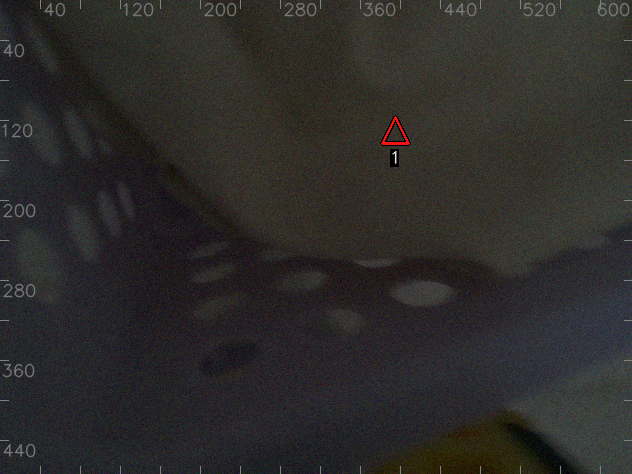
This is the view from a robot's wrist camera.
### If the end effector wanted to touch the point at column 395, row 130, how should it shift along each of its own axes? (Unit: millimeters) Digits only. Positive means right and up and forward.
(+22, +53, +39)

